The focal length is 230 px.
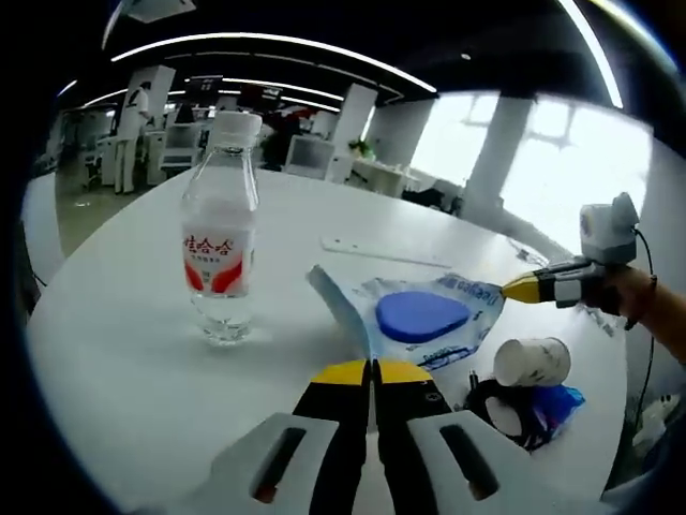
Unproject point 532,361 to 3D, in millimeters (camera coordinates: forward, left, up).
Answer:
(163, -164, -96)

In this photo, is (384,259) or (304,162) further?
(304,162)

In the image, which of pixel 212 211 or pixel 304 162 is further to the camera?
pixel 304 162

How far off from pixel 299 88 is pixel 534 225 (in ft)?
19.441

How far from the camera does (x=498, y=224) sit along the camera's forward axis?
1489mm

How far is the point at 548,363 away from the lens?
16.2 centimetres

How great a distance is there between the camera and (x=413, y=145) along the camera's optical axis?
4293 mm

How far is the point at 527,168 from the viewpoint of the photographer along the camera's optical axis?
206.9 centimetres

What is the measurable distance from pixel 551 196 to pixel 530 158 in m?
0.596

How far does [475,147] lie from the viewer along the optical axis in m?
2.866

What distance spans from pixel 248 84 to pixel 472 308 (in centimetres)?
343.4

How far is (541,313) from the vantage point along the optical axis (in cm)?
44.5

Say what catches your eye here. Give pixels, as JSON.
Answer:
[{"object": "clear plastic water bottle", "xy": [220, 243]}, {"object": "round white desk", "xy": [129, 354]}]

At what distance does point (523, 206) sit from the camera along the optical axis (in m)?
2.151

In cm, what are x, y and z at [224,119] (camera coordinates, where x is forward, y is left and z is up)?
(8.9, 7.7, 7.9)

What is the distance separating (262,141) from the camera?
6.111 ft

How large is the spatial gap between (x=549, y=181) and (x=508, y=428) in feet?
9.022

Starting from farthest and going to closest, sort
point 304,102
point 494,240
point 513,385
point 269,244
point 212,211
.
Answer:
point 304,102 → point 494,240 → point 269,244 → point 513,385 → point 212,211
